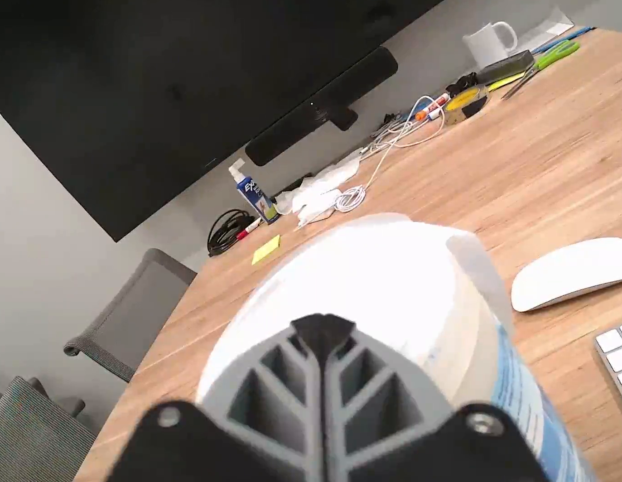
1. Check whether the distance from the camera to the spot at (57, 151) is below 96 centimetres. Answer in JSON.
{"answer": false}
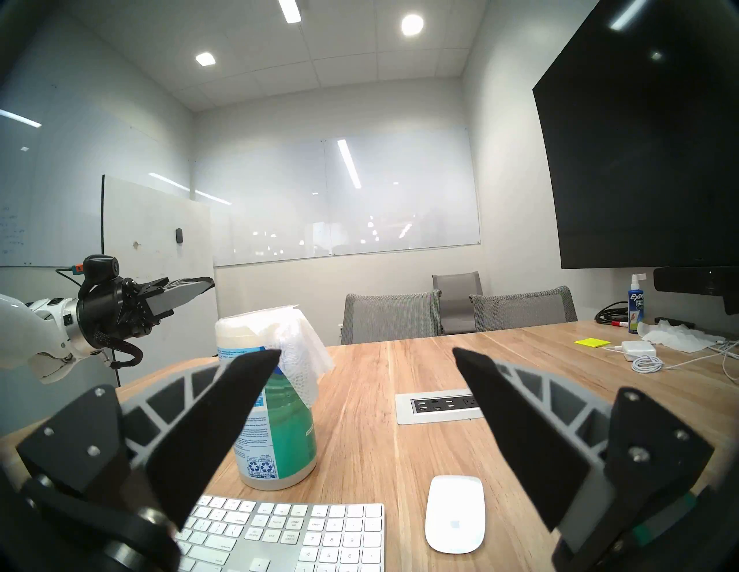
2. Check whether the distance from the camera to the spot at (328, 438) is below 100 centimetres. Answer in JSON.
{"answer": true}
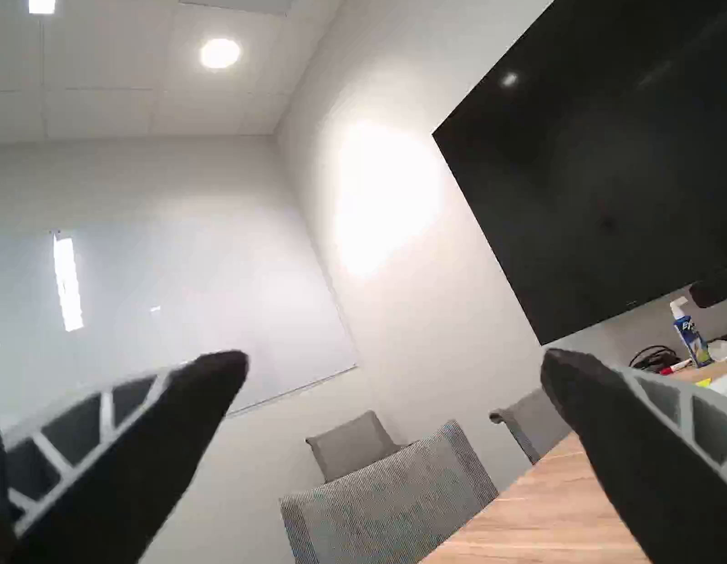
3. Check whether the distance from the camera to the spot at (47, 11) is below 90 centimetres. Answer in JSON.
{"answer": false}
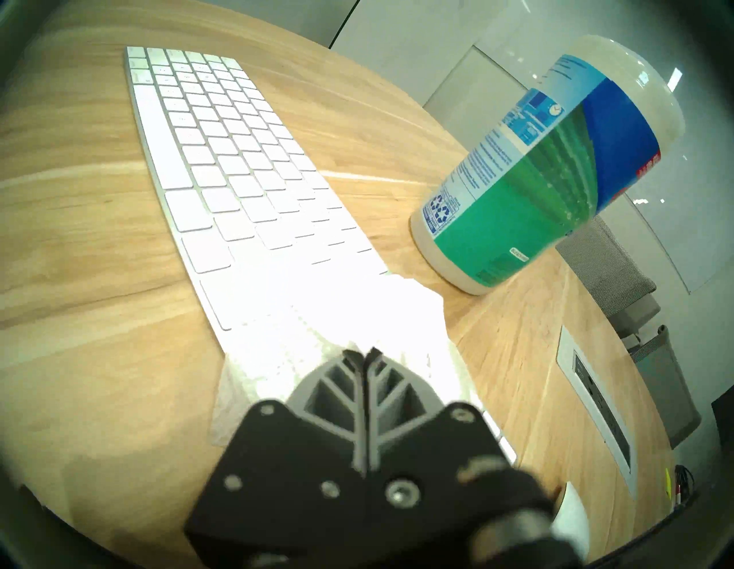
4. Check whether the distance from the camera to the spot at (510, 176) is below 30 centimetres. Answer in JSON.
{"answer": true}
